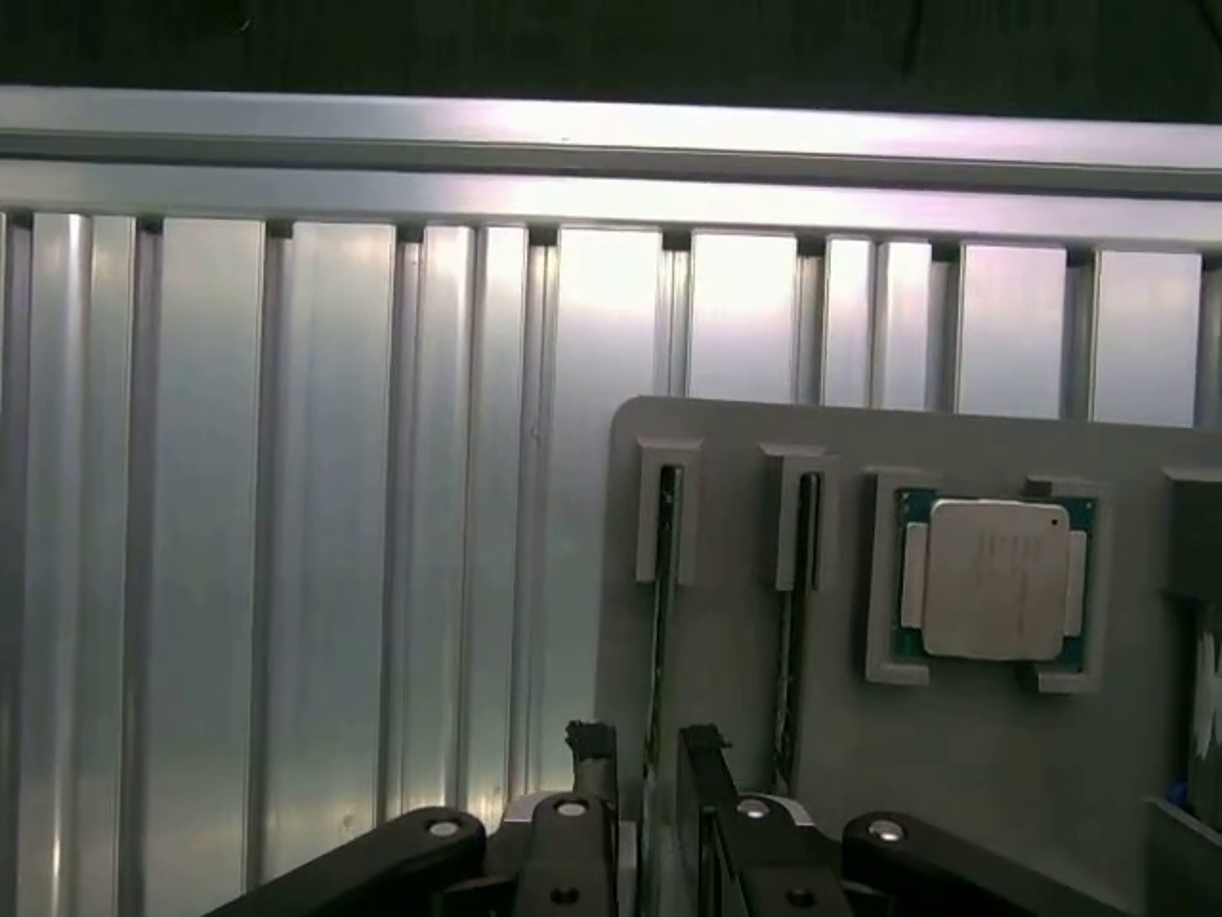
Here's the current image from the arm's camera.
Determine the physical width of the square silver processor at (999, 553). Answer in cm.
Best guess: 3.8 centimetres.
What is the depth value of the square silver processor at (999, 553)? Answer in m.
Estimated at 0.199 metres.
